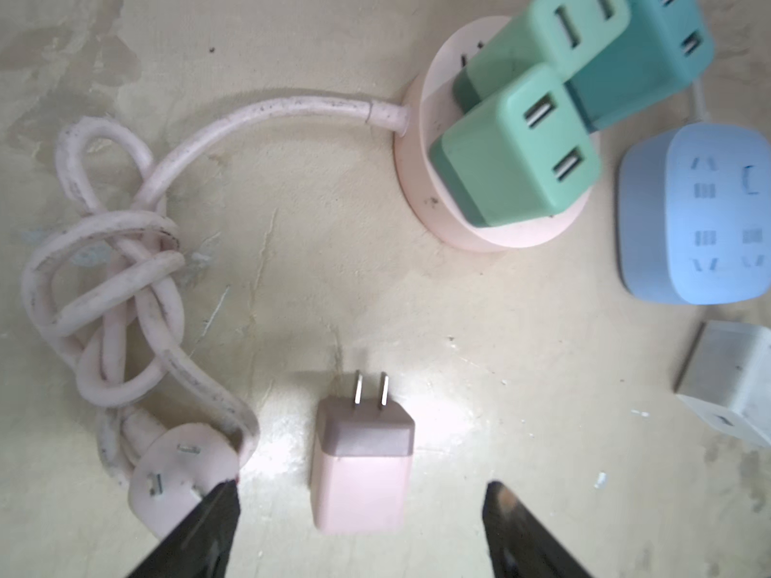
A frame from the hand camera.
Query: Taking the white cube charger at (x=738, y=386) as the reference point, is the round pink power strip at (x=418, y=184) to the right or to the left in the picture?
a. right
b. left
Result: b
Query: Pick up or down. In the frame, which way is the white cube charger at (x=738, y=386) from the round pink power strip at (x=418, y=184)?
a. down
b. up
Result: a
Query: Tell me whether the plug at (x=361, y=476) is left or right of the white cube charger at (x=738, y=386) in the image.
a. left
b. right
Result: a
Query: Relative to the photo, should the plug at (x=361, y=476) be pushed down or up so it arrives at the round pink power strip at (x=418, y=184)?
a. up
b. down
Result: a
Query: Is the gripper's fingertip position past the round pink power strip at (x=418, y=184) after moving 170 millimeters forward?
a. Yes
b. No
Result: a
